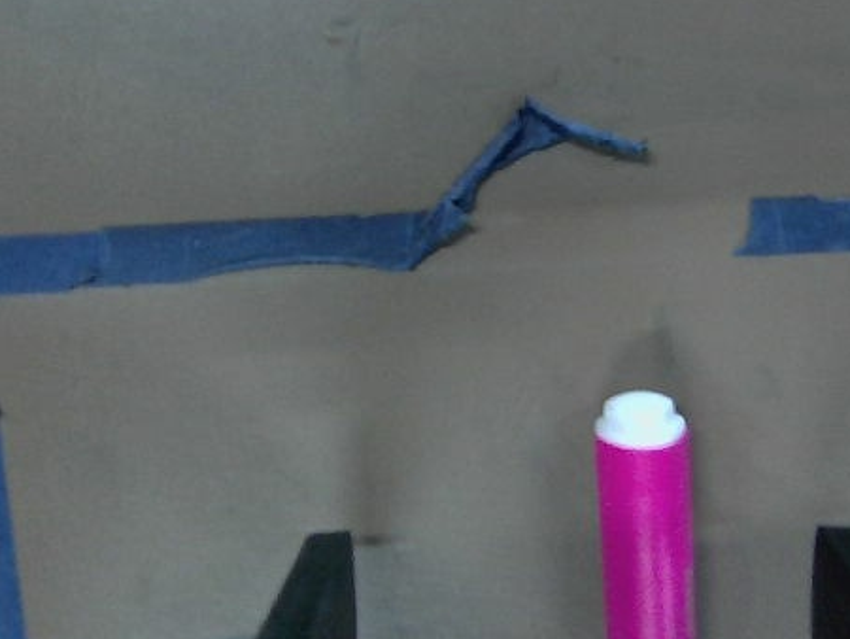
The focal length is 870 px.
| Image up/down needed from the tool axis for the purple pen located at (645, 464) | up |
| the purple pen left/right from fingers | right 10 millimeters |
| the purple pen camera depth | 145 millimeters |
